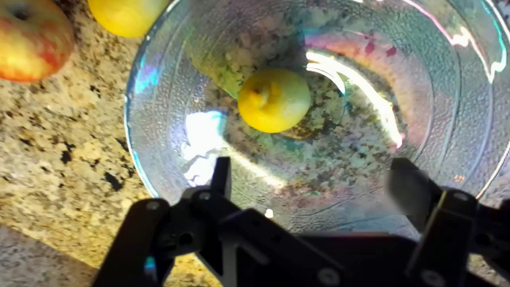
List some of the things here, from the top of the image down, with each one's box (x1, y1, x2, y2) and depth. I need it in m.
- clear glass bowl: [125, 0, 510, 232], 0.256 m
- yellow lemon: [88, 0, 169, 37], 0.237 m
- red yellow apple: [0, 0, 74, 82], 0.240 m
- yellow lemon: [238, 69, 311, 133], 0.254 m

